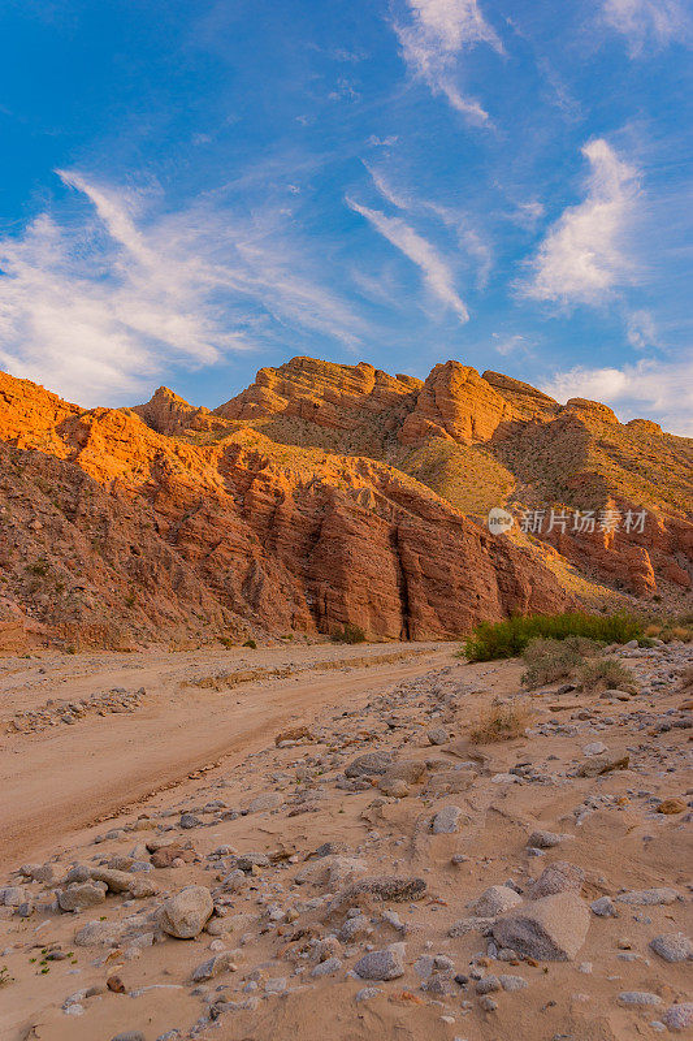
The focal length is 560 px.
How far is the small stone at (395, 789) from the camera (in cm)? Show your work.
Edges: (377, 786), (409, 786)
Actual size ≈ 31.0 cm
Apparent size = 409 - 377 = 32 px
Distance = focal length * actual size / apparent size = 560 * 31.0 / 32 = 542.5 cm
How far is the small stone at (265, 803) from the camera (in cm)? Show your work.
Edges: (249, 803), (282, 800)
Actual size ≈ 34.7 cm
Apparent size = sqrt((282 - 249)^2 + (803 - 800)^2) = 33 px
Distance = focal length * actual size / apparent size = 560 * 34.7 / 33 = 588.8 cm
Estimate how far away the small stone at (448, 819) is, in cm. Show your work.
Edges: (431, 819), (460, 819)
Actual size ≈ 21.6 cm
Apparent size = 460 - 431 = 29 px
Distance = focal length * actual size / apparent size = 560 * 21.6 / 29 = 417.1 cm
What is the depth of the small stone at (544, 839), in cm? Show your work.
Edges: (528, 838), (560, 842)
Actual size ≈ 21.5 cm
Apparent size = sqrt((560 - 528)^2 + (842 - 838)^2) = 32 px
Distance = focal length * actual size / apparent size = 560 * 21.5 / 32 = 376.2 cm
